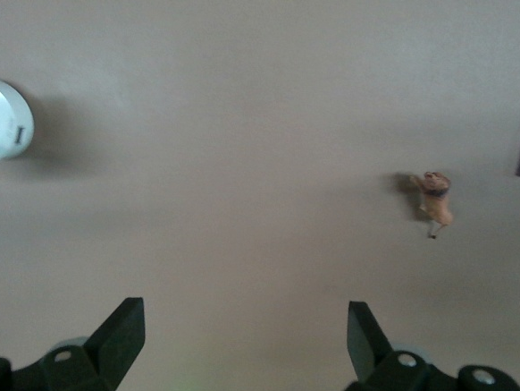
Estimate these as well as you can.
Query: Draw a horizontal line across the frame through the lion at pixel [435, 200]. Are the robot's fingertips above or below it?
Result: The robot's fingertips appear below the lion at pixel [435, 200] in the frame.
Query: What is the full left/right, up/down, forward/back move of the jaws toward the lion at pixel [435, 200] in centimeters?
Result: The fingertips will meet the lion at pixel [435, 200] after a gripper-frame move of 24.8 cm right, 1.8 cm up and 33.0 cm forward.
